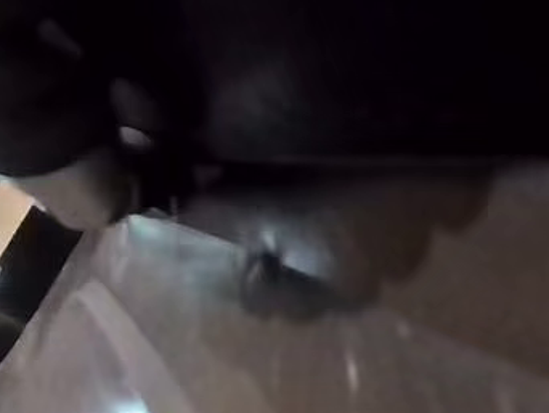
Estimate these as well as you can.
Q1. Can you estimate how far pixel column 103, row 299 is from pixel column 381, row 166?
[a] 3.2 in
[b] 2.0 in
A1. [a]

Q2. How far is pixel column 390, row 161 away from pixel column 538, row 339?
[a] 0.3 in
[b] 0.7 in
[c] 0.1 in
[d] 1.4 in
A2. [d]

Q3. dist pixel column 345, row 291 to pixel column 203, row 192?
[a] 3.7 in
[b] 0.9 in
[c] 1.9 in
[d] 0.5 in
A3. [c]

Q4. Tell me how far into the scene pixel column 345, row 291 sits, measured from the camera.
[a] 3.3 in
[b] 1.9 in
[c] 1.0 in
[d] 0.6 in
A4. [a]

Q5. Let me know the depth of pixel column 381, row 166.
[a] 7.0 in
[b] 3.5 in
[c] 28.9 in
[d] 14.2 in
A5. [b]

